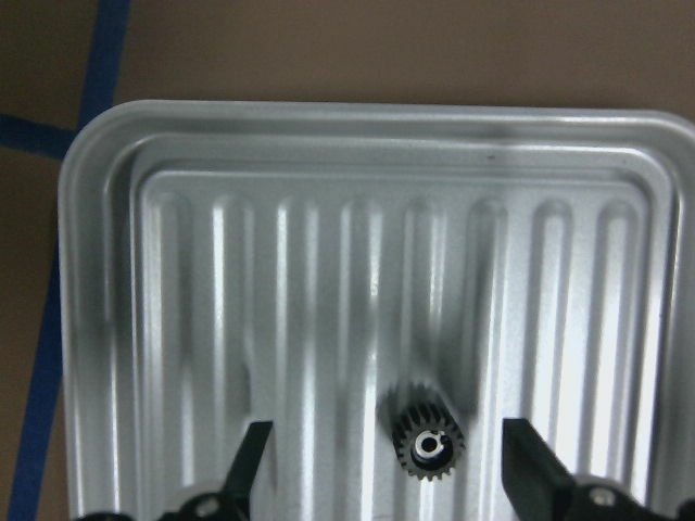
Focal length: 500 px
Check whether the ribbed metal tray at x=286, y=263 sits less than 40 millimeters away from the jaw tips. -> no
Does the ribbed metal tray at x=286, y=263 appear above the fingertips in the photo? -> yes
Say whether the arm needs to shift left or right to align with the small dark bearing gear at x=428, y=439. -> right
